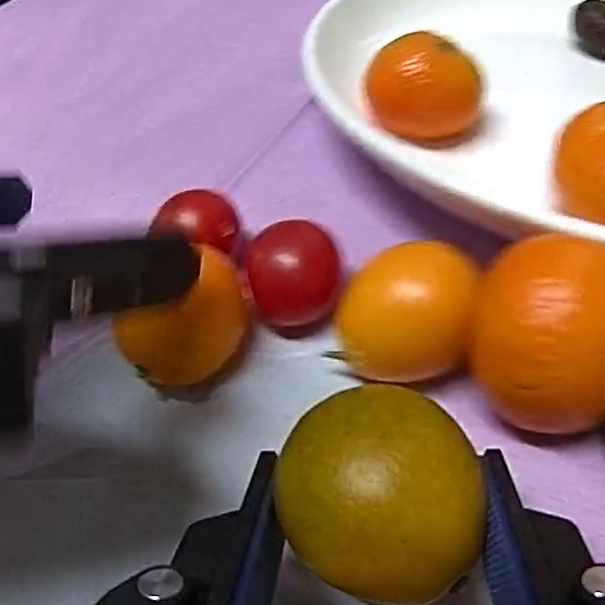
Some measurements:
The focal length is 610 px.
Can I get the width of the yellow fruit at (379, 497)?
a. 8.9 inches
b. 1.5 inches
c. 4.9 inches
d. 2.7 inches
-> b
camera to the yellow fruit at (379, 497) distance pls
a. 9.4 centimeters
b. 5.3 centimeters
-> a
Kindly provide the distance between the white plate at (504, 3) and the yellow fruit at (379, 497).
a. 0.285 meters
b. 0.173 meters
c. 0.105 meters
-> a
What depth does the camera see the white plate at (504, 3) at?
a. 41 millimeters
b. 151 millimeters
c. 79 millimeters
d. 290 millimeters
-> d
